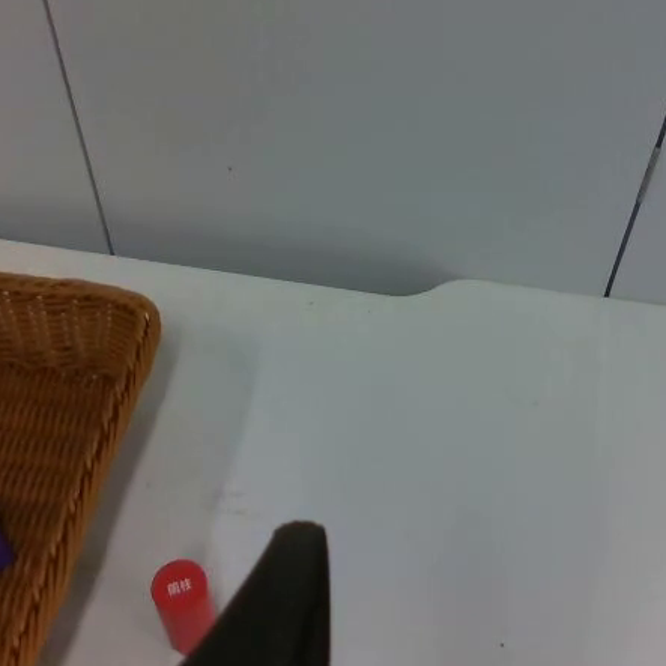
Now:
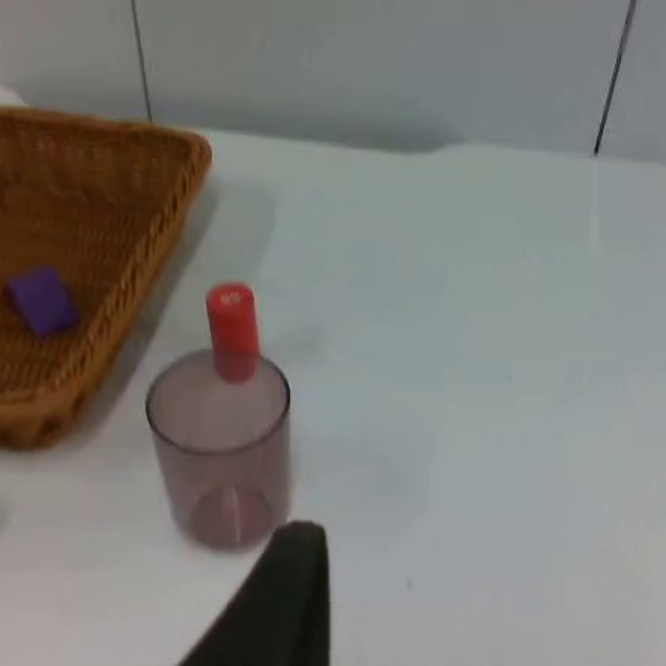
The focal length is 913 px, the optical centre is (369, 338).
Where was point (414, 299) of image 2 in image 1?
[394, 518]
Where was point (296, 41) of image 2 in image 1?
[267, 178]
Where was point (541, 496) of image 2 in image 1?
out of view
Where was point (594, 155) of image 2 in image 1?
[605, 297]
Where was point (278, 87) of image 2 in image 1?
[249, 219]
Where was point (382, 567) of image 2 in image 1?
out of view
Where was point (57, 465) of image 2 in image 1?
out of view
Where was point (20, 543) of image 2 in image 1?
out of view
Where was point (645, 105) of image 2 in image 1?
[662, 255]
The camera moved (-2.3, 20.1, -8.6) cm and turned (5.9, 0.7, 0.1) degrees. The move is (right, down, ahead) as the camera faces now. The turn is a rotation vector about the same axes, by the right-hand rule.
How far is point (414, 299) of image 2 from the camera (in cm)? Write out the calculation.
Match in image 1: (394, 518)
Lens distortion: small
Corrected for the turn = (394, 518) rotated by (-5.9, -0.7, -0.1) degrees = (384, 618)
Shift in y = 618 - 299 = 319 px
Pixels from centre = 618 - 338 = 280 px
Depth = (focal length * move down - pixels from centre * move ahead) / shift = (913 * 20.1 - 280 * (-8.6)) / 319 = (18351.3 - (-2408)) / 319 = 20759.3 / 319 = 65.1 cm
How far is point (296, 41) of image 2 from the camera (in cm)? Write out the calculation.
Match in image 1: (267, 178)
Lens distortion: small
Corrected for the turn = (267, 178) rotated by (-5.9, -0.7, -0.1) degrees = (257, 274)
Shift in y = 274 - 41 = 233 px
Pixels from centre = 274 - 338 = -64 px
Depth = (focal length * move down - pixels from centre * move ahead) / shift = (913 * 20.1 - (-64) * (-8.6)) / 233 = (18351.3 - 550.4) / 233 = 17800.9 / 233 = 76.4 cm
